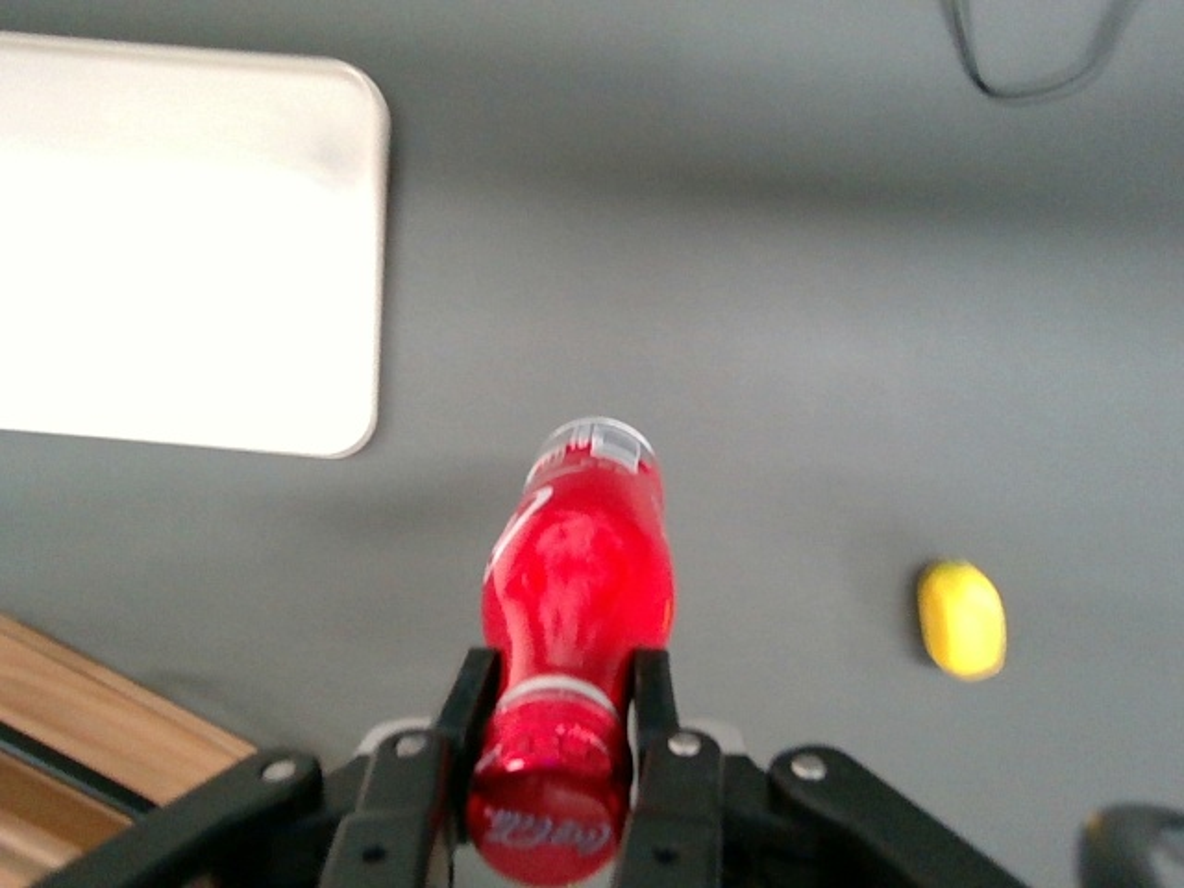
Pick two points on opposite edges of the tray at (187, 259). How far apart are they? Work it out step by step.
Actual span: about 26.7 cm
Edge pixels: (180, 444), (196, 50)
Apparent span = sqrt((196 - 180)^2 + (444 - 50)^2) = 394 px
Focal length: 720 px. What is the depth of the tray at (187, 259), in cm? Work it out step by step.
Depth = focal length * actual span / apparent span = 720 * 26.7 / 394 = 48.8 cm
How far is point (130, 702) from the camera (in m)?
0.519
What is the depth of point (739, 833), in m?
0.096
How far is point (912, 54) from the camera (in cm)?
47.0
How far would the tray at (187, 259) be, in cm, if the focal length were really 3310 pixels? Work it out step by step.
Depth = focal length * actual span / apparent span = 3310 * 26.7 / 394 = 224.3 cm
